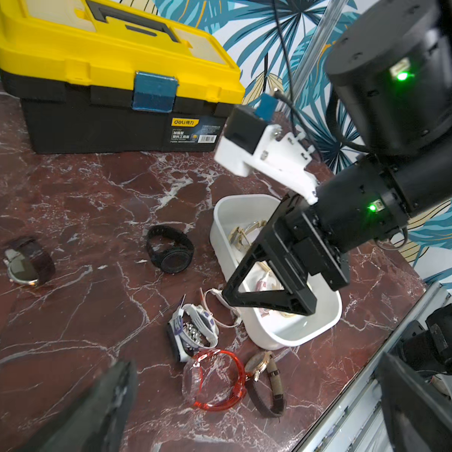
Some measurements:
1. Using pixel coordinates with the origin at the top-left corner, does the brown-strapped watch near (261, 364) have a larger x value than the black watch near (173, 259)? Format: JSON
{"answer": "yes"}
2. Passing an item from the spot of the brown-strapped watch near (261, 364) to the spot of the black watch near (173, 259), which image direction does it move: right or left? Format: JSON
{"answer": "left"}
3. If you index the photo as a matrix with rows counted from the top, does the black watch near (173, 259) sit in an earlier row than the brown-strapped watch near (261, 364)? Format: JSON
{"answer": "yes"}
